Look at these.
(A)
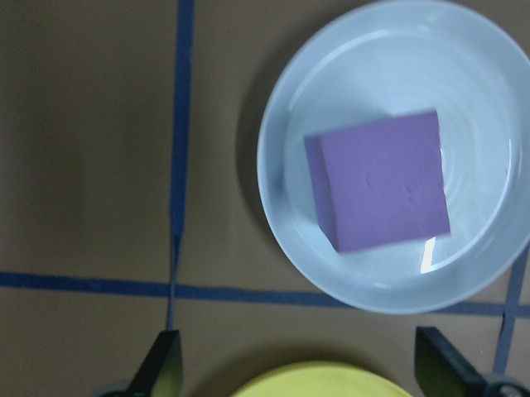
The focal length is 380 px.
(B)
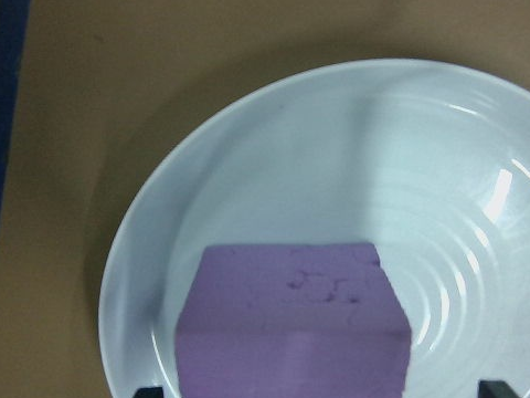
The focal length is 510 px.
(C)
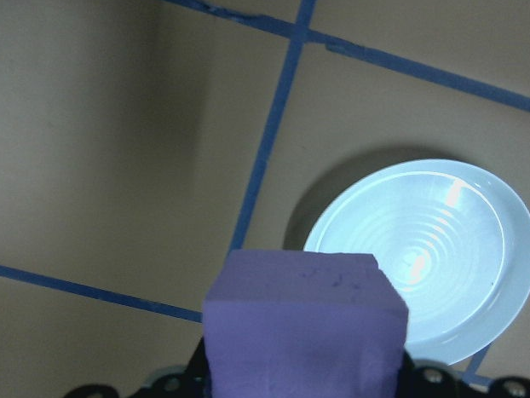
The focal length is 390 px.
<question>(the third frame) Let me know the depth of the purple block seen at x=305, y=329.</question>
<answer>roughly 4.7 inches</answer>
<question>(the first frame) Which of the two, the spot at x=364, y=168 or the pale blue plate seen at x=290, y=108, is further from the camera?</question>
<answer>the pale blue plate seen at x=290, y=108</answer>
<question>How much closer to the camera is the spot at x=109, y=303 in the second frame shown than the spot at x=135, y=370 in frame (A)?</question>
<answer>3.8 inches</answer>
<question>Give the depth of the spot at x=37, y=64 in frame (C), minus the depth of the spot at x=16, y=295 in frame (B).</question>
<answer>3.2 inches</answer>
